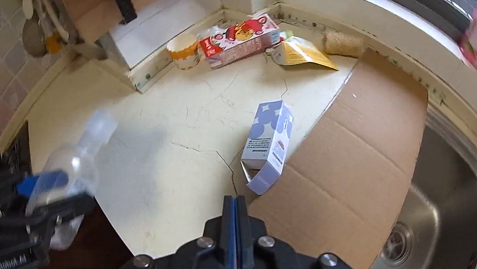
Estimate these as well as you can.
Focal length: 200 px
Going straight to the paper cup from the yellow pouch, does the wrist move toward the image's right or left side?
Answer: left
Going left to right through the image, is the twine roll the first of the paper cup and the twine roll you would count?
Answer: no
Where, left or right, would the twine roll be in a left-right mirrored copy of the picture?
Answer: left
